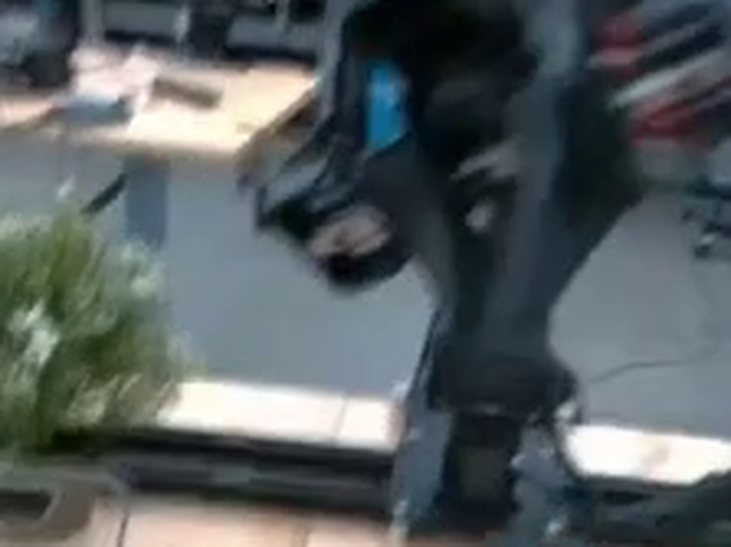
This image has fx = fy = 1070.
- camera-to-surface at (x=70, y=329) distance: 0.6m
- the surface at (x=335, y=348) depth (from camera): 2.9m
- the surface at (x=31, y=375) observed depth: 0.6m
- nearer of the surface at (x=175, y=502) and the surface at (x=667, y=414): The surface at (x=175, y=502)
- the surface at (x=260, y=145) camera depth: 2.1m
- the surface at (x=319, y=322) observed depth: 3.1m
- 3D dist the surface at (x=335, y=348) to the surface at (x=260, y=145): 1.0m
